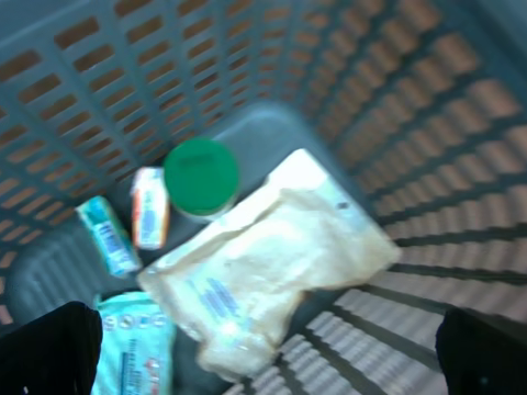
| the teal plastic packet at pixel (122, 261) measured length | 3.0 in. |
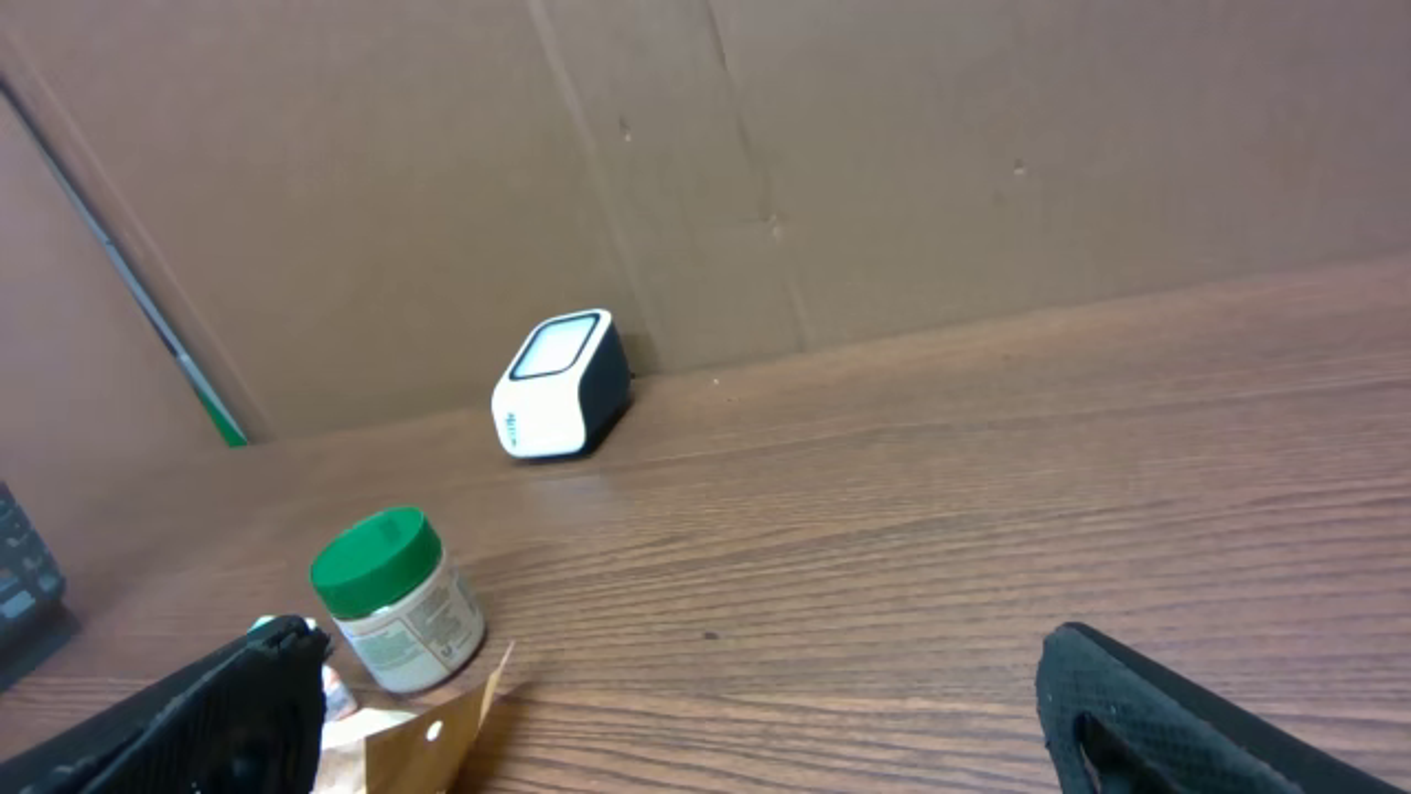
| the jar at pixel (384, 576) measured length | 3.9 in. |
